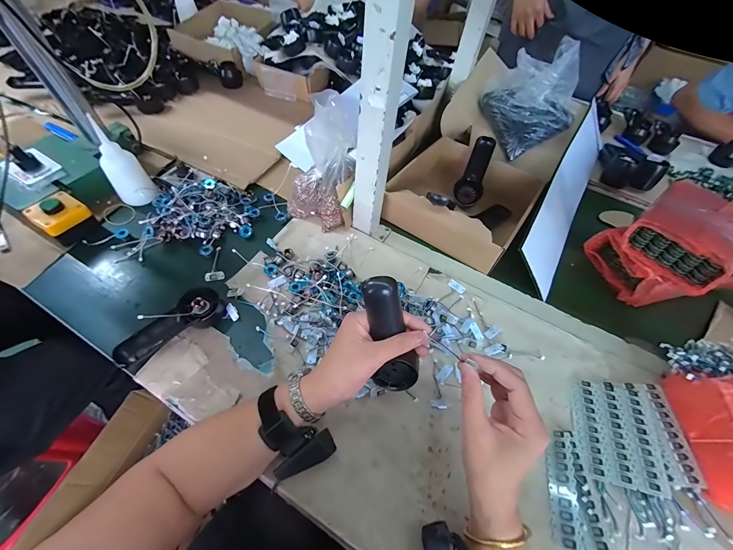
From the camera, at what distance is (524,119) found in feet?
2.185

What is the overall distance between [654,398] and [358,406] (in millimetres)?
430

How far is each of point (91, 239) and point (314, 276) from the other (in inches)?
17.27

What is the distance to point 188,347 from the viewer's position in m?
0.463

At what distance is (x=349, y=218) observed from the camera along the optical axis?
0.596 m

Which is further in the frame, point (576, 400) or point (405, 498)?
point (576, 400)

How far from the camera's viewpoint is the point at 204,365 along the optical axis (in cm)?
44.8

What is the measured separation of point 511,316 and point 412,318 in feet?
0.810

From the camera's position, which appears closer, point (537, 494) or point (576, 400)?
point (537, 494)

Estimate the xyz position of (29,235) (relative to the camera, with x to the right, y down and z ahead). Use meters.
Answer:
(-0.610, -0.072, 0.562)

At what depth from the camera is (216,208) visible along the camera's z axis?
22.57 inches

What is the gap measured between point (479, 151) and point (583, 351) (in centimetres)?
43.2

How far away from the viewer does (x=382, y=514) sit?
368 millimetres

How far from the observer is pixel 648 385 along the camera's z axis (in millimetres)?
465

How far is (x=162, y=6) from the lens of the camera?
3.793ft

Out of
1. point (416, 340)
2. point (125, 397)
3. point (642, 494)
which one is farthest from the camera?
point (125, 397)

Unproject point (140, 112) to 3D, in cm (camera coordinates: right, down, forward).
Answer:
(-56.8, -40.9, 78.2)

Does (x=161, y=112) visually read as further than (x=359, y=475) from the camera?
Yes

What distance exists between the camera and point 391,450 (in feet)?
1.318

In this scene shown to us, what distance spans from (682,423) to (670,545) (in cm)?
15.0

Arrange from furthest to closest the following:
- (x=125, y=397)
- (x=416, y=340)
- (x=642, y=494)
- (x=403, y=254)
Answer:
1. (x=125, y=397)
2. (x=403, y=254)
3. (x=642, y=494)
4. (x=416, y=340)

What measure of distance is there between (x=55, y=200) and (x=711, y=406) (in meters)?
1.021

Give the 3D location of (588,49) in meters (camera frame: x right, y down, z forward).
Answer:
(0.679, -0.692, 0.952)
